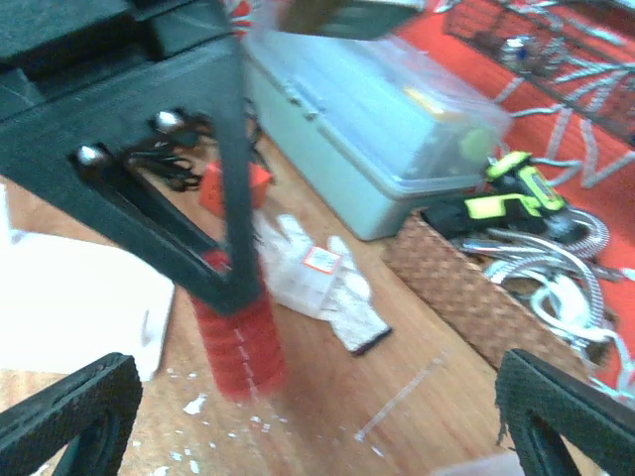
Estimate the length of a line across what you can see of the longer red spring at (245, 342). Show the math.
Actual size ≈ 2.6 cm
Edge pixels: (207, 352), (278, 335)
Size in the image = √((278 - 207)² + (352 - 335)²) = 73 px
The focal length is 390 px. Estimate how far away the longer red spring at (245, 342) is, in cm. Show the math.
Depth = focal length × actual size / size in the image = 390 × 2.6 / 73 = 13.9 cm
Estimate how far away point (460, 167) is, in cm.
52.7
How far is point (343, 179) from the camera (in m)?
0.53
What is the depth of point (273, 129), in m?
0.65
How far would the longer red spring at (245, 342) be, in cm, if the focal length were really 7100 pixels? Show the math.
Depth = focal length × actual size / size in the image = 7100 × 2.6 / 73 = 252.9 cm
